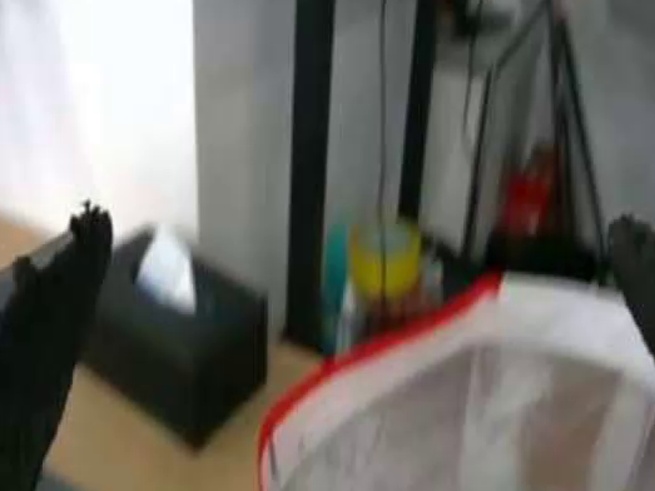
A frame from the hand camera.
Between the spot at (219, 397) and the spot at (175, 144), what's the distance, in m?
It comes to 0.269 m.
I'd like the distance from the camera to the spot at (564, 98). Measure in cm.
Roughly 243.4 cm from the viewpoint.
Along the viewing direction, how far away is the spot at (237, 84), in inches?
I'd estimate 32.4 in.
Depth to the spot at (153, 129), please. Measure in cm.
It's about 80.0 cm away.
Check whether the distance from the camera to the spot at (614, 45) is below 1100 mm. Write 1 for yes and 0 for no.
0
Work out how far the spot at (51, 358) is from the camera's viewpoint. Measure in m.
Close to 0.096 m.
